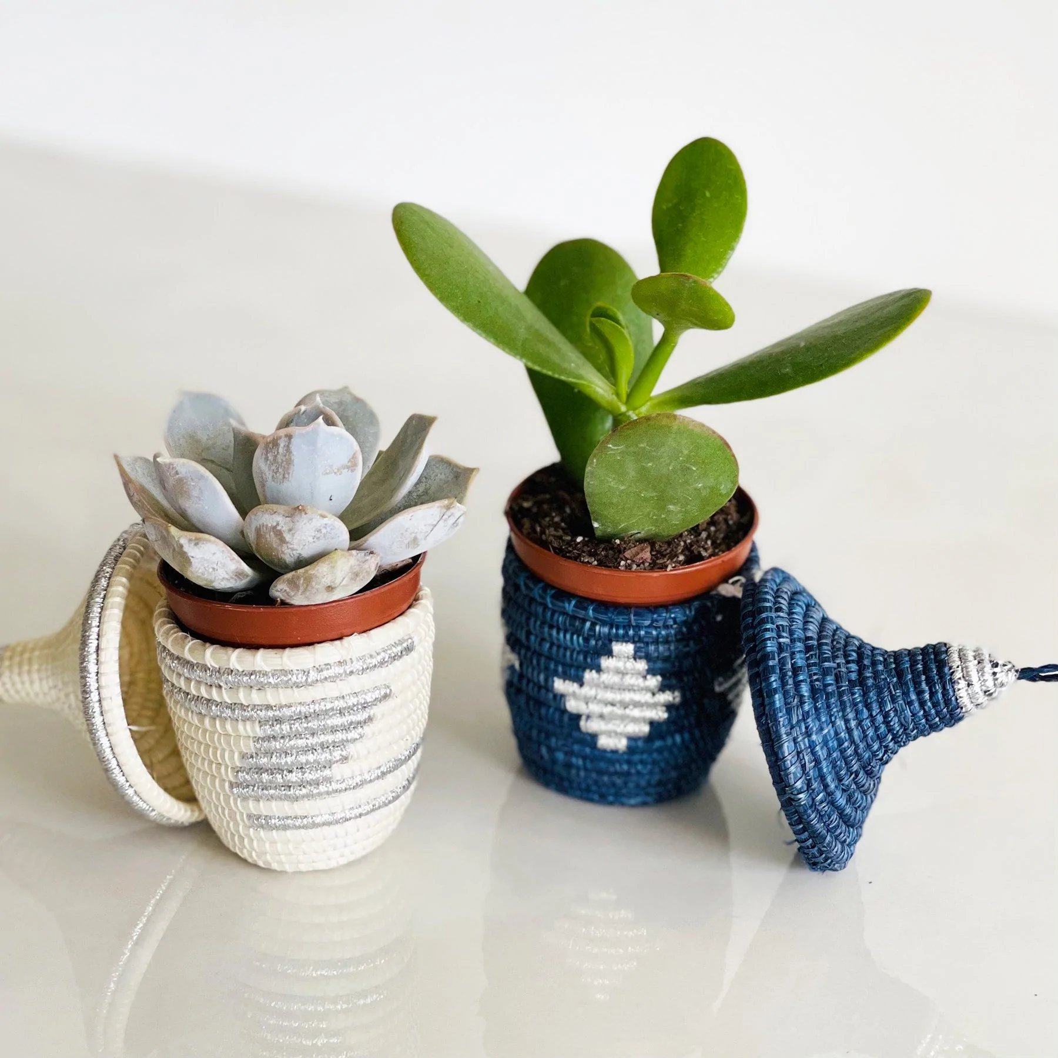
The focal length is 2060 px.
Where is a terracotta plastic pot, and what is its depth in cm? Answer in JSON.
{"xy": [291, 617], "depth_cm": 44.5}
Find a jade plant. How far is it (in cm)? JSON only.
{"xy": [625, 354], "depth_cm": 48.1}
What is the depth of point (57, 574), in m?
0.59
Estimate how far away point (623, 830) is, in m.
0.50
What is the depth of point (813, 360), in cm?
45.2
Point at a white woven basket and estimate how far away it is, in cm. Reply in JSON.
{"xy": [301, 736], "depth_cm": 45.3}
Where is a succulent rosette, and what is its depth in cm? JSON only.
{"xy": [292, 498], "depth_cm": 44.4}
